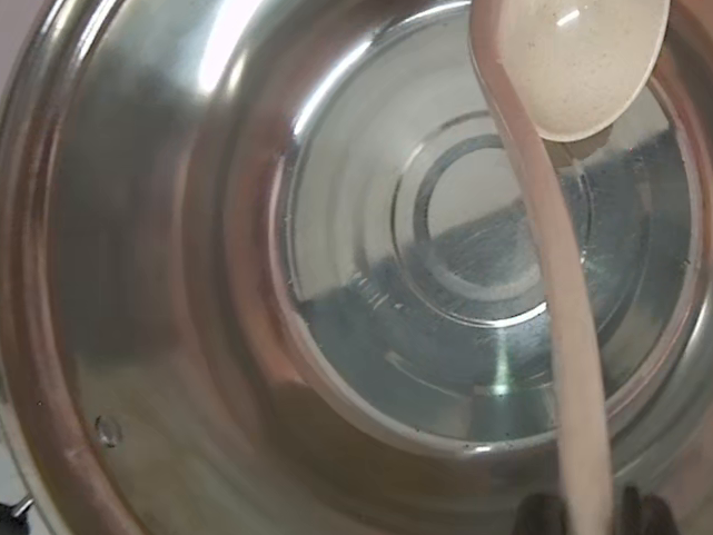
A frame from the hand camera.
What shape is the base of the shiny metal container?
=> Round, with circular rings
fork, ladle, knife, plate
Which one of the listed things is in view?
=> Ladle
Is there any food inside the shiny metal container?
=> No, no food can be seen in it.
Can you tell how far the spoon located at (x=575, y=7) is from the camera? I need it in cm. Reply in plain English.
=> Measured from the camera, the spoon located at (x=575, y=7) is 23.9 centimeters away.
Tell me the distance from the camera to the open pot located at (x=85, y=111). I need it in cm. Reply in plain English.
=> From the viewpoint of this photo, the open pot located at (x=85, y=111) is 25.7 centimeters away.
